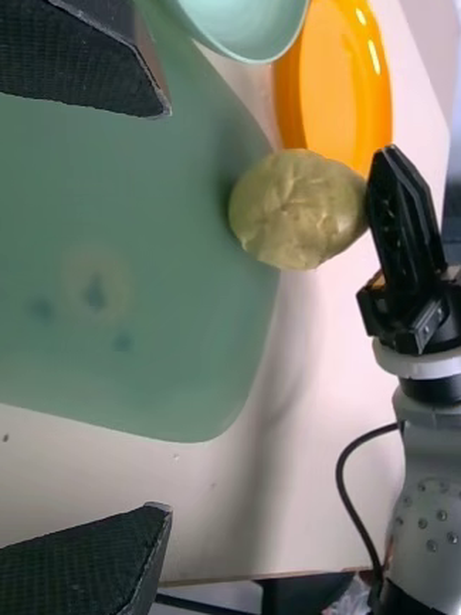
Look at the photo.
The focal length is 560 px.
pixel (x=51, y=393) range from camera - 241 mm
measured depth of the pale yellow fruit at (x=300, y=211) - 311 mm
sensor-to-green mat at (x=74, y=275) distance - 245 mm
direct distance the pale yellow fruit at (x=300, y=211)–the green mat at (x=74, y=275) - 132 mm
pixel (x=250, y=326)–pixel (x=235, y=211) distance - 80 mm
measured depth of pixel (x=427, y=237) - 310 mm
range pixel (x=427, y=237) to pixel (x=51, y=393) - 211 mm
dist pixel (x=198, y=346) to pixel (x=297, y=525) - 209 mm
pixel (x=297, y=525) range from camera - 456 mm
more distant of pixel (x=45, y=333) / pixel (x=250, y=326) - pixel (x=250, y=326)
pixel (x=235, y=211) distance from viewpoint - 335 mm
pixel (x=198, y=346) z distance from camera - 325 mm
